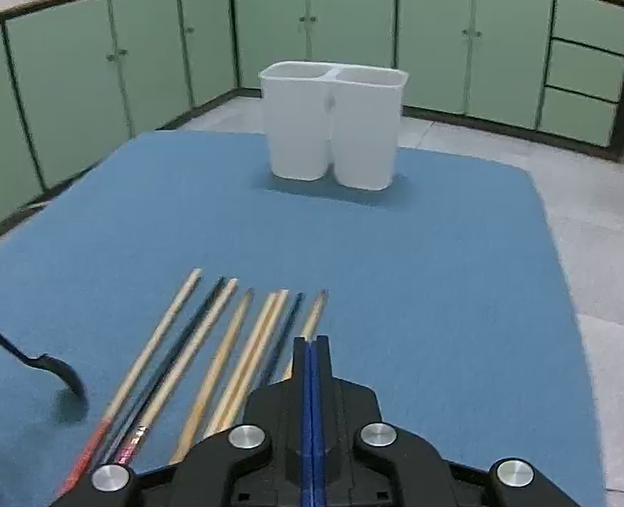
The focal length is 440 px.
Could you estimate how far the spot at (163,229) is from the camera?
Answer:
I'd estimate 42.6 centimeters.
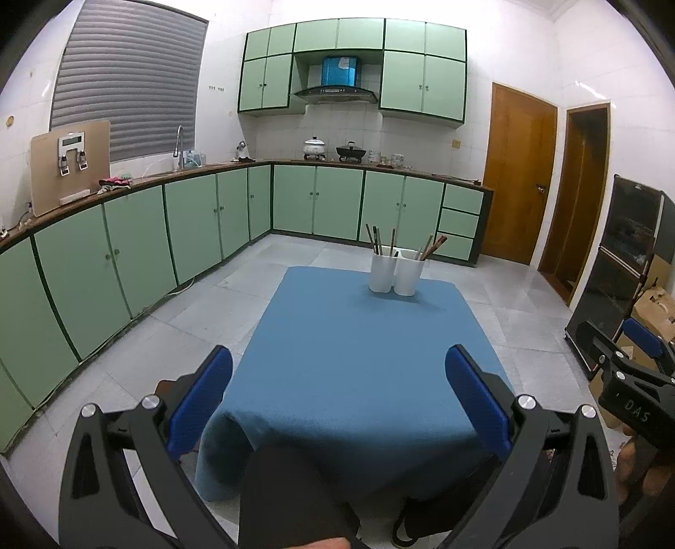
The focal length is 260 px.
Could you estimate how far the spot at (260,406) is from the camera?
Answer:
I'd estimate 39.1 centimeters.
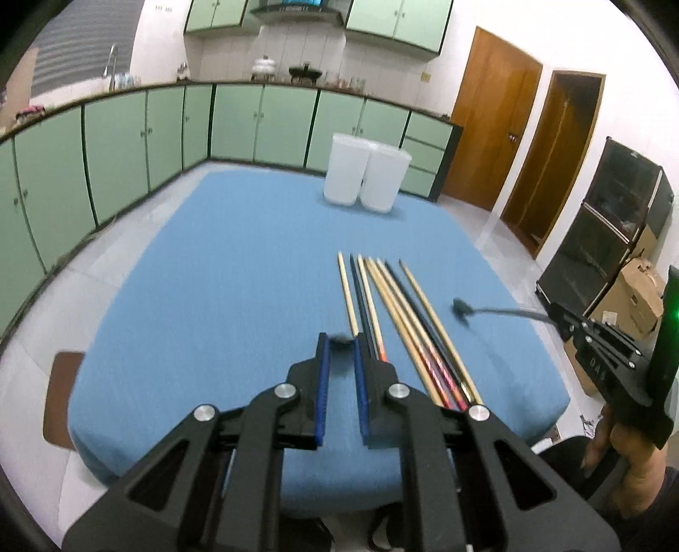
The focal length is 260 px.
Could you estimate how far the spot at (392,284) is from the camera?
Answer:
I'd estimate 32.1 centimeters.
